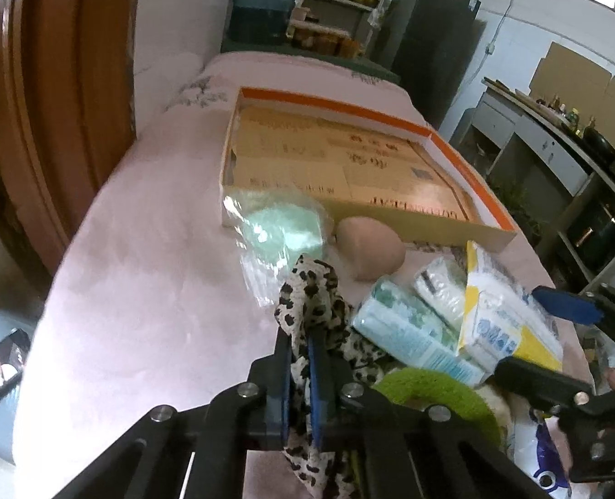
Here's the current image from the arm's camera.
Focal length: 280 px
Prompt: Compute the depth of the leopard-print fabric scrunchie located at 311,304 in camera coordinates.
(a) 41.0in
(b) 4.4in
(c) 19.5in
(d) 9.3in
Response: b

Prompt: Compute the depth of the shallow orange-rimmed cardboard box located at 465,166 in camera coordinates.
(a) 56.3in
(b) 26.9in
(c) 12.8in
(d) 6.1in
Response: c

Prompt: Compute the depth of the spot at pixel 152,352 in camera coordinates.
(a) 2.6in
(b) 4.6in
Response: b

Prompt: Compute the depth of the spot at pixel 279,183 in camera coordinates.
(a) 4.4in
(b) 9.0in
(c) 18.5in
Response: b

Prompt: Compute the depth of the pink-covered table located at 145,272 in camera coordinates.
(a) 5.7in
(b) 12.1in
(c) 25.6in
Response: a

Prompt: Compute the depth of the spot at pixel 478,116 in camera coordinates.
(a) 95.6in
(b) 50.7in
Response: b

